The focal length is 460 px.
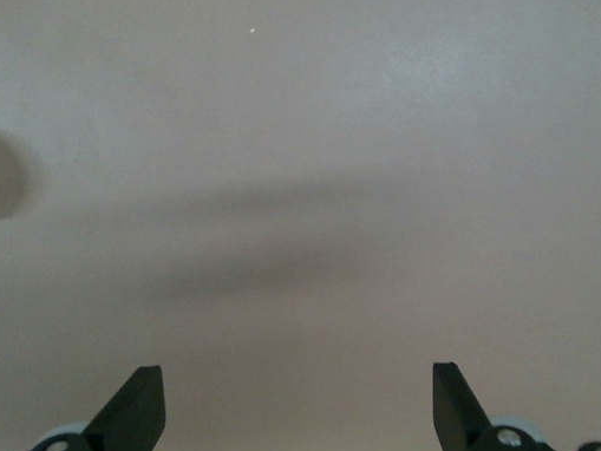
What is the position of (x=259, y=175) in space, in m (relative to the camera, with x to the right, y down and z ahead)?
(-0.051, -0.064, 0.579)

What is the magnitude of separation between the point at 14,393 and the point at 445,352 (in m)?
0.616

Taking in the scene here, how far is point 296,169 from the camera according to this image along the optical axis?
1.874 ft

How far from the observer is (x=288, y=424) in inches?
25.62

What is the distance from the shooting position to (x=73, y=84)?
0.585m

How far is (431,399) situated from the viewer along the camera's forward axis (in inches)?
24.20

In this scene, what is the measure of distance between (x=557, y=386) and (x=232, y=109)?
1.821 ft

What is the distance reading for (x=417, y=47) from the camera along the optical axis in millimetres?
521

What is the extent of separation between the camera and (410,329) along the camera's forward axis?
0.598m

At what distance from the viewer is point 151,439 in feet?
0.474

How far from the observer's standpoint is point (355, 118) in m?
0.547

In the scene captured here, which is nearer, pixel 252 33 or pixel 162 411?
pixel 162 411

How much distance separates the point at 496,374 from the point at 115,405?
1.903 ft

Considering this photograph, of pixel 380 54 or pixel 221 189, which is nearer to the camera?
pixel 380 54

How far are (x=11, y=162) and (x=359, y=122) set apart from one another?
1.509 feet

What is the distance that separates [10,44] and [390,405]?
681mm

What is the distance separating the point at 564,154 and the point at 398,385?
0.365m

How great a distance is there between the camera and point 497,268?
22.26 inches

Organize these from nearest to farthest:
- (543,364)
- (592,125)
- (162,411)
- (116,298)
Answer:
1. (162,411)
2. (592,125)
3. (543,364)
4. (116,298)

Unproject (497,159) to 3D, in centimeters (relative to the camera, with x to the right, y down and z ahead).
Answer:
(23.9, -7.9, 53.7)

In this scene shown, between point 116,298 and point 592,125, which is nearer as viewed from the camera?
point 592,125

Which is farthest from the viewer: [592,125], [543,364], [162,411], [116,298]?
[116,298]

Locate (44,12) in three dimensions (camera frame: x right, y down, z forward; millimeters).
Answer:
(-317, -264, 570)
